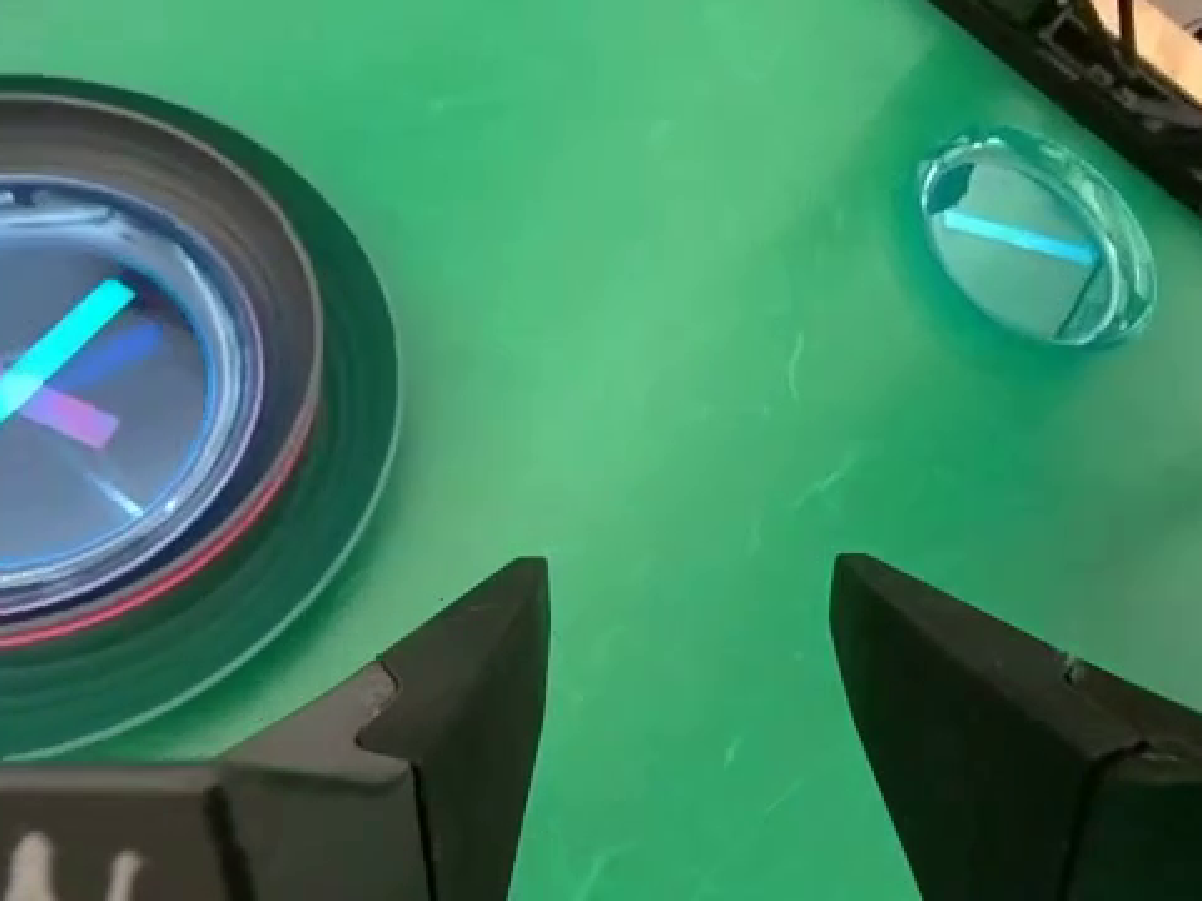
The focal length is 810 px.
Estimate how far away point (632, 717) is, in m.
0.305
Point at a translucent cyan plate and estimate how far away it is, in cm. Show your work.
Location: (1035, 236)
Edge pixels: (945, 148), (1131, 334)
Span in the image = sqrt((1131 - 945)^2 + (334 - 148)^2) = 263 px
Real span: about 15.2 cm
Distance = focal length * real span / span in the image = 810 * 15.2 / 263 = 46.8 cm
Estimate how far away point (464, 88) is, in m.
0.401
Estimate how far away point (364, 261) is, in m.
0.310
